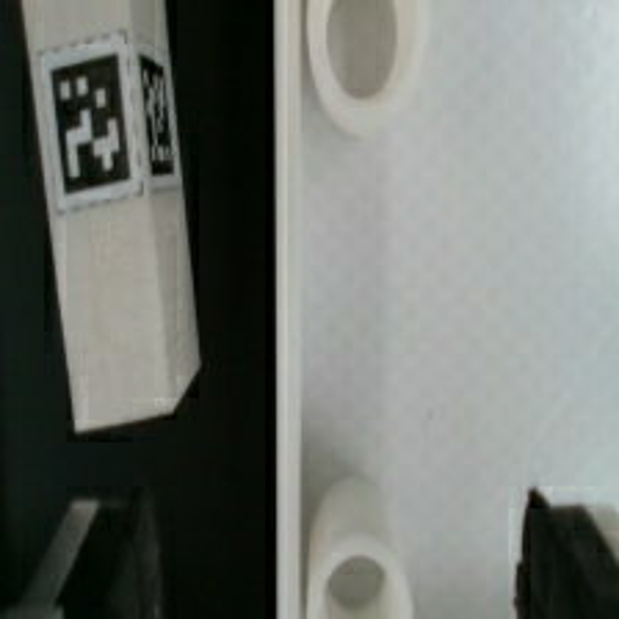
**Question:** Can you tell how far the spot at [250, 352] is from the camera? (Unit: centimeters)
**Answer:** 15.7

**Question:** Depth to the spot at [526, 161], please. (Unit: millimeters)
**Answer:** 148

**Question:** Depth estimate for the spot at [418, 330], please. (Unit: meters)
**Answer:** 0.154

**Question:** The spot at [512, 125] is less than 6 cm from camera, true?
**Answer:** no

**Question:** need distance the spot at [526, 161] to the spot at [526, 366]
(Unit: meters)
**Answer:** 0.040

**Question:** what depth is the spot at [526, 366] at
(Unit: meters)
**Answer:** 0.155

